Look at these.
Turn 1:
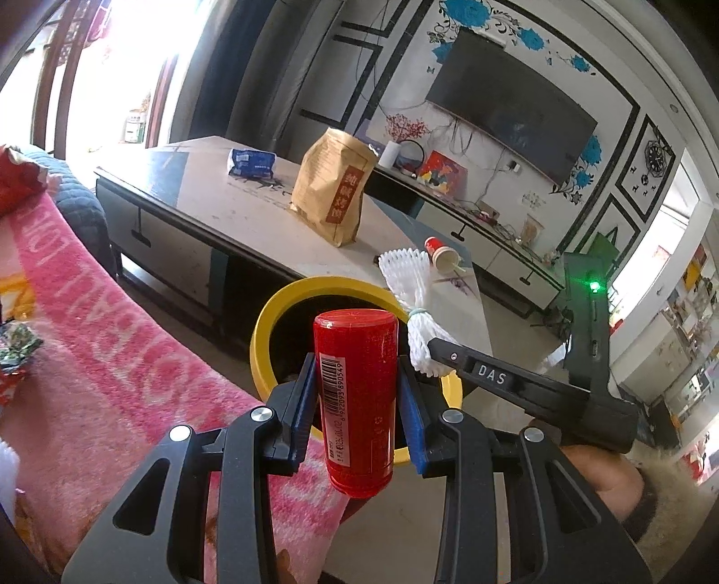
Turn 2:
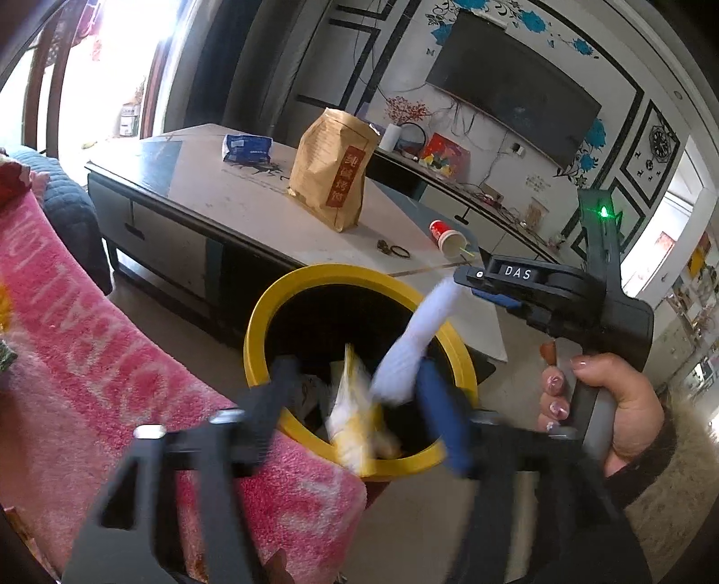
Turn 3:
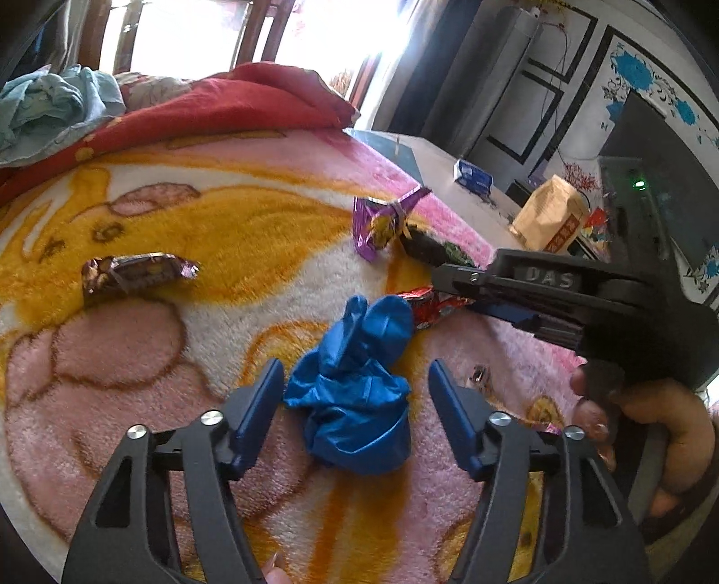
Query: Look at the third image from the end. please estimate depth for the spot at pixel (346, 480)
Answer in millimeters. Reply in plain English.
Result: That's 100 millimeters.
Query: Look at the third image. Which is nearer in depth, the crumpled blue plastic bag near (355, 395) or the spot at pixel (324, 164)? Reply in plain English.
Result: That's the crumpled blue plastic bag near (355, 395).
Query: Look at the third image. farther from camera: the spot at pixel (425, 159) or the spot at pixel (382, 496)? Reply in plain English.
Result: The spot at pixel (425, 159) is further away.
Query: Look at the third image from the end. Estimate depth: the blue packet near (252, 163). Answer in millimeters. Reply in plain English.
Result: Roughly 789 millimeters.
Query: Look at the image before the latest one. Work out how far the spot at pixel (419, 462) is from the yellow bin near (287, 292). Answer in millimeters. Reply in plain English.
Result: Close to 230 millimeters.
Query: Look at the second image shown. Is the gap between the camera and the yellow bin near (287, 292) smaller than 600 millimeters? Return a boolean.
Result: True
